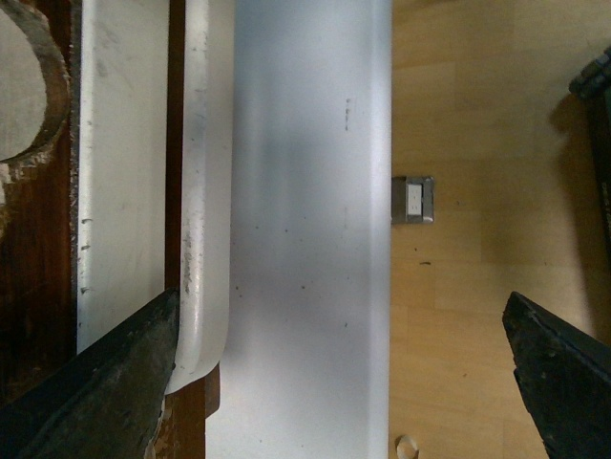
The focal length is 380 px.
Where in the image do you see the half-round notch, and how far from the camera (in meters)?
[19, 85], 0.095 meters

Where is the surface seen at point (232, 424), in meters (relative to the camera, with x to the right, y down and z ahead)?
(-0.055, 0.144, 0.288)

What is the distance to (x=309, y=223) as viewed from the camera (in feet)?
0.862

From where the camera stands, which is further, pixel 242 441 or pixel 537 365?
pixel 242 441

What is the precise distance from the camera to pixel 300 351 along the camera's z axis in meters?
0.265

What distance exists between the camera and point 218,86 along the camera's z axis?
0.110 meters

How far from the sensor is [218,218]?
108 millimetres

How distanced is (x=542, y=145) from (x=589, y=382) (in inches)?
38.08

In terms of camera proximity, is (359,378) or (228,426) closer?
(359,378)

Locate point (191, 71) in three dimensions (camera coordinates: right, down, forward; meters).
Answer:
(-0.032, -0.046, 0.107)

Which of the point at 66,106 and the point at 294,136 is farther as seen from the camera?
the point at 294,136

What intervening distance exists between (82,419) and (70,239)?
50 millimetres

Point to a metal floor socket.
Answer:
(412,200)

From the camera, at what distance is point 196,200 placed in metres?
0.104

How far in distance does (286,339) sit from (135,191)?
188 mm

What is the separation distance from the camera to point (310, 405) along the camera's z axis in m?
0.262

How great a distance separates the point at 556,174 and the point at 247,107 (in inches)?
32.87

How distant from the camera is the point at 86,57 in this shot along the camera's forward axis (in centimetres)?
9.5

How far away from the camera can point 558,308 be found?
2.719 feet

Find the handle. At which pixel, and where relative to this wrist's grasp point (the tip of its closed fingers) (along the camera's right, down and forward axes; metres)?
(205, 192), offset (-0.037, -0.030, 0.002)
